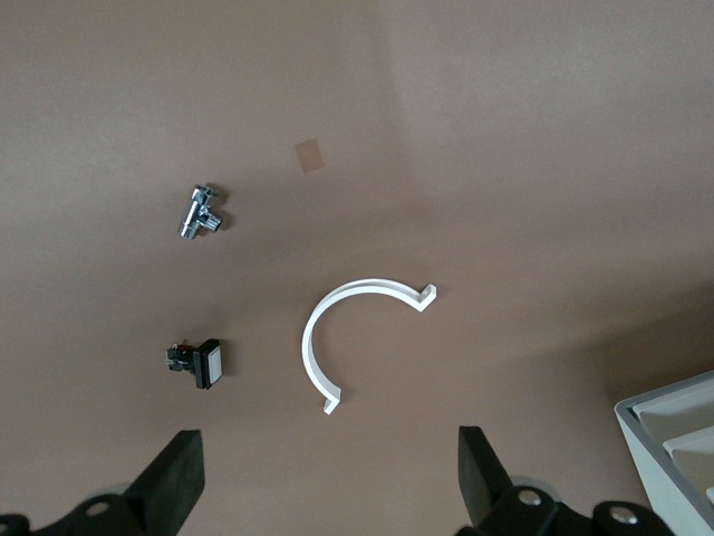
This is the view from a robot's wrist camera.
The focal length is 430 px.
Q: The small metal fitting near (201, 212) is the target. How far do I shift sideways and vertically to align in centimetres? Leave out the unit. Use signs: + is right and up.
A: (-15.8, 10.0)
Q: Along the gripper's pointing direction, would the small metal fitting near (201, 212) lie beyond a 20cm advance? Write 1 for yes and 0 for no.
A: 1
